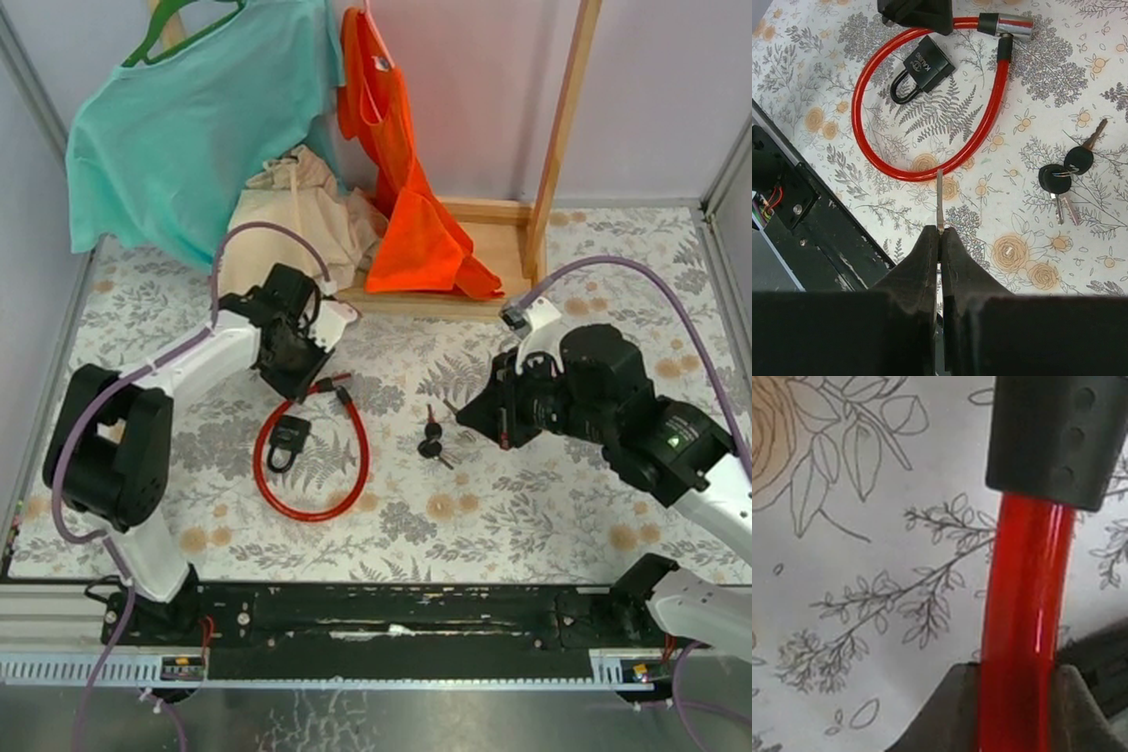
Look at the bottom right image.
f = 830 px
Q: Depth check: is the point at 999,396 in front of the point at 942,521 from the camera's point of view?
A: yes
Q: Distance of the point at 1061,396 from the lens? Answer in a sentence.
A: Along the camera's viewing axis, the point at 1061,396 is 5.0 inches out.
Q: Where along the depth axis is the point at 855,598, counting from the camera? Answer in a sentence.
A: The photo places the point at 855,598 at a depth of 7.6 inches.
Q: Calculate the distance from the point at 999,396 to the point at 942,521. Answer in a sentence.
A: A straight line from the point at 999,396 to the point at 942,521 would be 2.1 inches long.
